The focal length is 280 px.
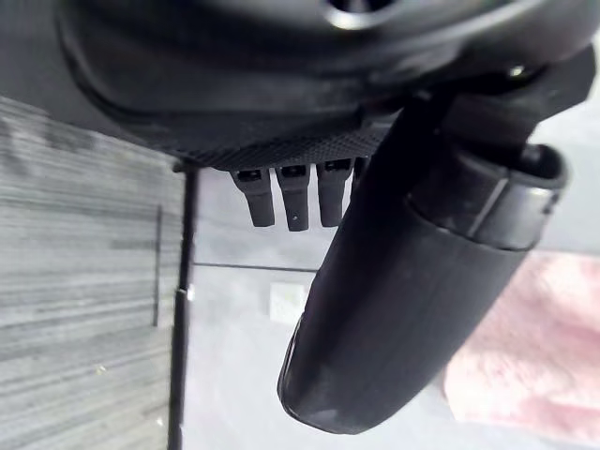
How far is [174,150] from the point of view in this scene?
7.9cm

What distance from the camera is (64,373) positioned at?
2.132 ft

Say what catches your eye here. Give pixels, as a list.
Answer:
- towel (531,356)

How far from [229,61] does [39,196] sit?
790 millimetres

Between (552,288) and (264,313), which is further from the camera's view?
(264,313)

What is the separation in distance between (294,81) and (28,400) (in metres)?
0.89

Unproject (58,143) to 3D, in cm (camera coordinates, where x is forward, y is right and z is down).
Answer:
(62.0, -55.4, -20.1)

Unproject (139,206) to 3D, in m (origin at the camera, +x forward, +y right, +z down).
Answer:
(0.774, -0.471, -0.080)

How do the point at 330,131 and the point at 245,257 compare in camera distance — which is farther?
the point at 245,257

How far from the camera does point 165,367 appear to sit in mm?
846

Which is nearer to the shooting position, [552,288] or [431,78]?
[431,78]

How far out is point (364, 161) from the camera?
0.415 feet

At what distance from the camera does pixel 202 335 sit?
794 millimetres

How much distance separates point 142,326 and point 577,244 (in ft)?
3.10

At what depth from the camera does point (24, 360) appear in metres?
0.59

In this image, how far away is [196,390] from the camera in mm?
800

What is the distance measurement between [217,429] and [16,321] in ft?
1.69

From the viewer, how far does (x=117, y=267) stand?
2.414ft
